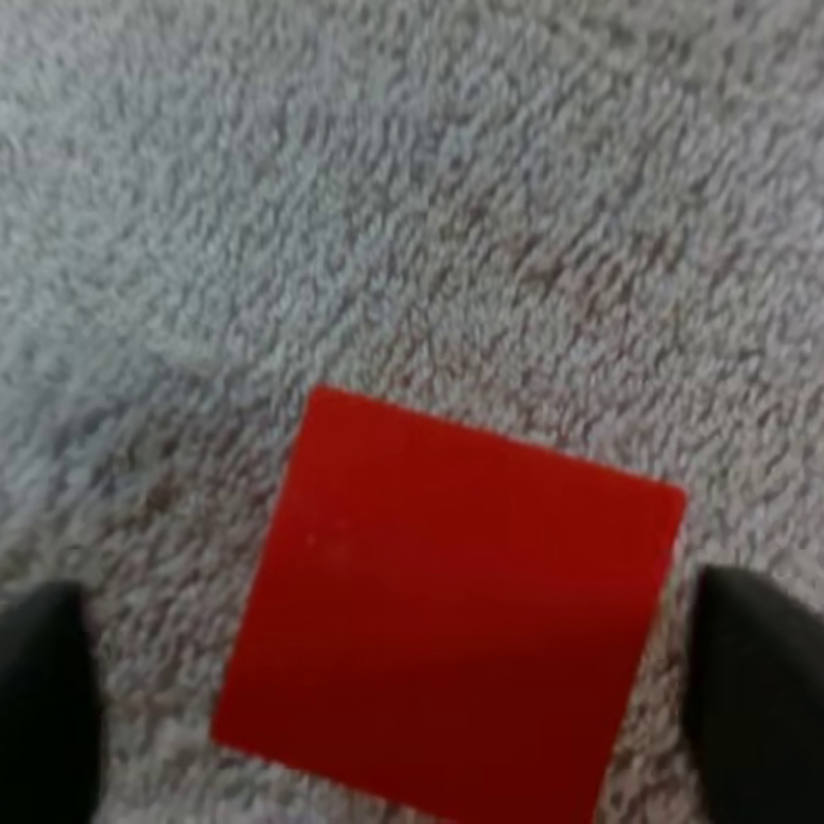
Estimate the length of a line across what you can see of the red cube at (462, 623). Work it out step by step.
Real size ≈ 3.9 cm
Edges: (261, 562), (634, 675)
Size in pixels = √((634 - 261)² + (675 - 562)²) = 390 px
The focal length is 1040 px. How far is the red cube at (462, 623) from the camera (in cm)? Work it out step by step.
Depth = focal length · real size / size in pixels = 1040 · 3.9 / 390 = 10.4 cm
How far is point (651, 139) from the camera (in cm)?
13.7
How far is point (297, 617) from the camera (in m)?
0.107
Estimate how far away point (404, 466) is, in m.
0.105
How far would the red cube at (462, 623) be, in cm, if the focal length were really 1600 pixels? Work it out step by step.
Depth = focal length · real size / size in pixels = 1600 · 3.9 / 390 = 16.0 cm
